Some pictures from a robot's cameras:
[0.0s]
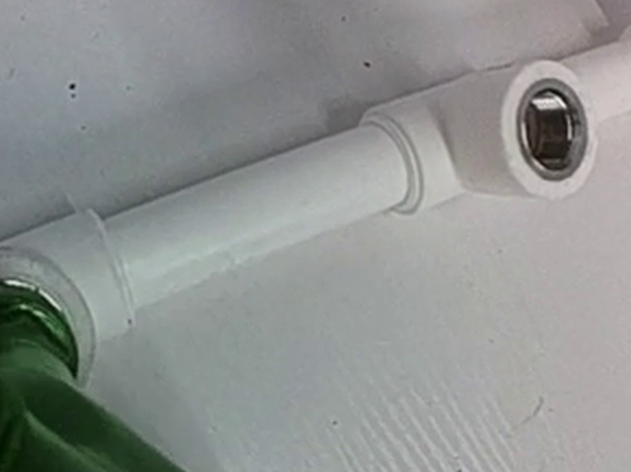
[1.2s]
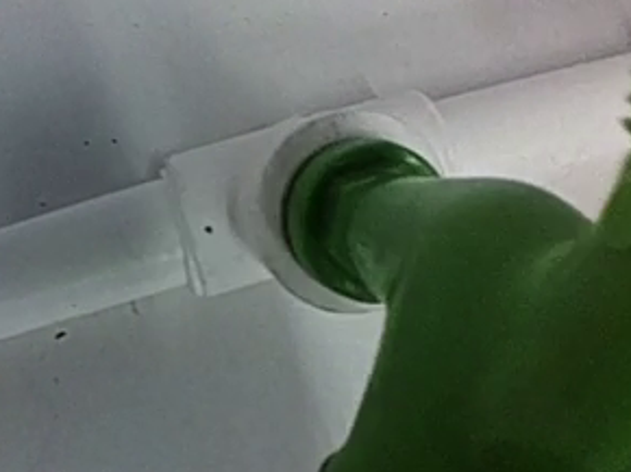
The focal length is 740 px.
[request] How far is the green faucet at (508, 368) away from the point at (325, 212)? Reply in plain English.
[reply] The direct distance between the green faucet at (508, 368) and the point at (325, 212) works out to 6.2 cm.
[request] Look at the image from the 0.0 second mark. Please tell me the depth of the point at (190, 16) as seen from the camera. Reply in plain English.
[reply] Seen from the camera, the point at (190, 16) lies at a depth of 23.7 cm.
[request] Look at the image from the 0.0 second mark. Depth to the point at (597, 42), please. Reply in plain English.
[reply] Seen from the camera, the point at (597, 42) lies at a depth of 28.9 cm.
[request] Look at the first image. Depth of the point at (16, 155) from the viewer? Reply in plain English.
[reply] In camera coordinates, the point at (16, 155) has a depth of 20.7 cm.
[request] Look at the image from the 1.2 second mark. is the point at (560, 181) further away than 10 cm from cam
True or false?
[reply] true
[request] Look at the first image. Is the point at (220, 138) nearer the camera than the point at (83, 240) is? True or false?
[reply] false
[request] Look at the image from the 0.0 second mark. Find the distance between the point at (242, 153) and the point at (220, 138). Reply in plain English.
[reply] A straight line from the point at (242, 153) to the point at (220, 138) would be 0.8 cm long.
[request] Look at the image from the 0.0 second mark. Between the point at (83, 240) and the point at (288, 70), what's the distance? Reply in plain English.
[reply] Measured in 3D, the distance from the point at (83, 240) to the point at (288, 70) is 9.9 cm.
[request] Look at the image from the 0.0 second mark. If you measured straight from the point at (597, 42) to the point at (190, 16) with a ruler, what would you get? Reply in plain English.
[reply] The vector from the point at (597, 42) to the point at (190, 16) has a length of 16.7 cm.
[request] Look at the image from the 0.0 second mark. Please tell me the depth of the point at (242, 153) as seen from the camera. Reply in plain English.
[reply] The point at (242, 153) lies at roughly 22.8 cm from the camera.
